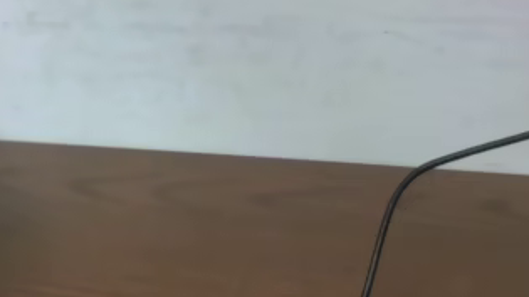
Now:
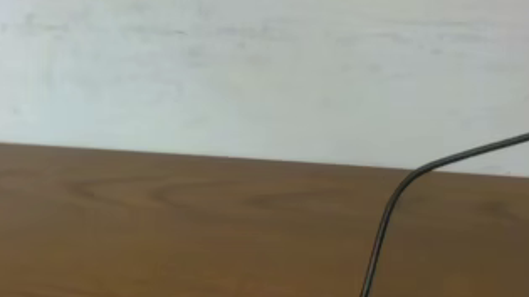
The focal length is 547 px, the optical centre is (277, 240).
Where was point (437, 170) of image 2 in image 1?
[439, 167]
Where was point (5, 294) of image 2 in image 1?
[8, 292]
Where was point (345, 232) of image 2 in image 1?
[346, 230]
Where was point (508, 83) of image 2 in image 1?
[510, 80]
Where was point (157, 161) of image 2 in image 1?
[158, 159]
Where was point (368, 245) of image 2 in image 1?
[370, 243]
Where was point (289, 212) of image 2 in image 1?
[291, 210]
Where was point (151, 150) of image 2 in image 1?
[153, 147]
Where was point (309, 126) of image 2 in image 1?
[311, 124]
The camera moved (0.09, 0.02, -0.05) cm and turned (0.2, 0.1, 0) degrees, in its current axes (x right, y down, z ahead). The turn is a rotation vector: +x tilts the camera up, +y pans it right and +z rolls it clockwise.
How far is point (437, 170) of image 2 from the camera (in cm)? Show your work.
In image 1: (439, 167)
Lens distortion: small
Without the rotation = (439, 167) rotated by (-0.2, -0.1, 0) degrees = (438, 169)
Disparity in x = 438 − 437 = 1 px, too small to triangulate
Estimated depth ≈ 60.7 cm
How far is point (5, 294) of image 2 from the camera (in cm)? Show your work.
In image 1: (8, 292)
Lens distortion: small
Without the rotation = (8, 292) rotated by (-0.2, -0.1, 0) degrees = (7, 294)
Disparity in x = 7 − 5 = 2 px, too small to triangulate
Estimated depth ≈ 41.4 cm
